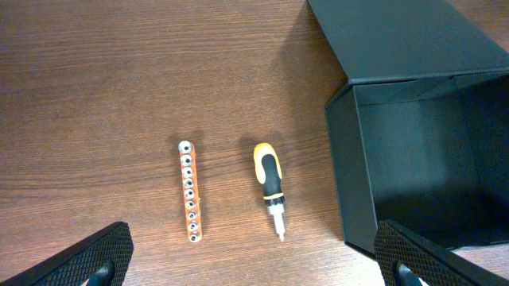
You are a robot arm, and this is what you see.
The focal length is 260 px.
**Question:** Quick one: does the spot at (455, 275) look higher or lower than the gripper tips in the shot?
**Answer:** Lower.

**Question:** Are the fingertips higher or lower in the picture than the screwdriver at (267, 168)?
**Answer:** Lower.

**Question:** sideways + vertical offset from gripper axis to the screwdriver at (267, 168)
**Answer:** Right 15 mm and down 86 mm.

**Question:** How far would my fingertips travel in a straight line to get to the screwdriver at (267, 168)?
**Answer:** Around 208 mm.

